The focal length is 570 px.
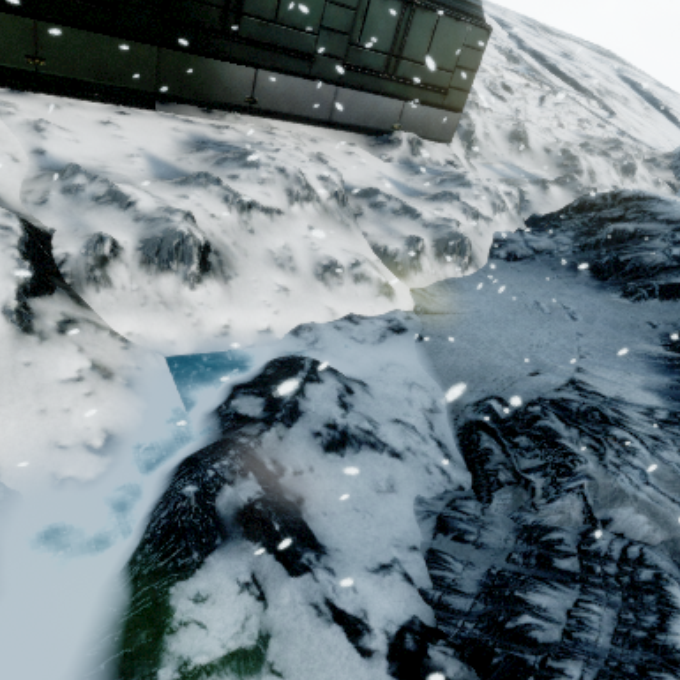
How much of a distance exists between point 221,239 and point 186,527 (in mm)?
4410

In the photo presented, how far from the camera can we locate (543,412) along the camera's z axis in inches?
233

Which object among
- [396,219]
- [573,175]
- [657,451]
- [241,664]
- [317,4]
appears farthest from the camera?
[573,175]

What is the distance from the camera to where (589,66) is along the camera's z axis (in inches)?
1552

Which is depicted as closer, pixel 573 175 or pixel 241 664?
pixel 241 664

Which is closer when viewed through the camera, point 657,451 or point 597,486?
point 597,486

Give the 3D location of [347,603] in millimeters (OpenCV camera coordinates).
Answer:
(53, 1883, 3931)

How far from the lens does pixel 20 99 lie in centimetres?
886

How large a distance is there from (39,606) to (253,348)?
144 inches

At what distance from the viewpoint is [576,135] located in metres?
22.7

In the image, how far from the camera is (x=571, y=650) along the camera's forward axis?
343 cm

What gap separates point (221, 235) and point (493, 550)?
5039 millimetres

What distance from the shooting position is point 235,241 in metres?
7.54

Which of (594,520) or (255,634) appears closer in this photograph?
(255,634)

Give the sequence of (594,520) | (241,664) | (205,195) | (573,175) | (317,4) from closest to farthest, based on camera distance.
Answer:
(241,664)
(594,520)
(205,195)
(317,4)
(573,175)

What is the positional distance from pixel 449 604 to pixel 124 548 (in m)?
2.48

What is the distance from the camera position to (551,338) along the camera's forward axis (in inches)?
316

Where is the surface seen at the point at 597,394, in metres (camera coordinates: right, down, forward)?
(3.03, 0.65, 6.51)

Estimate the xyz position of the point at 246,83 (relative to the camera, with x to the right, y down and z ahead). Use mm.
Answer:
(-1719, -4715, 10826)

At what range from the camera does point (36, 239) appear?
5904 mm

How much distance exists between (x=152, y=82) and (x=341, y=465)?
798 centimetres

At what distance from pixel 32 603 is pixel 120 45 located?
873cm

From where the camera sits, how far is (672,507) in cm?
447
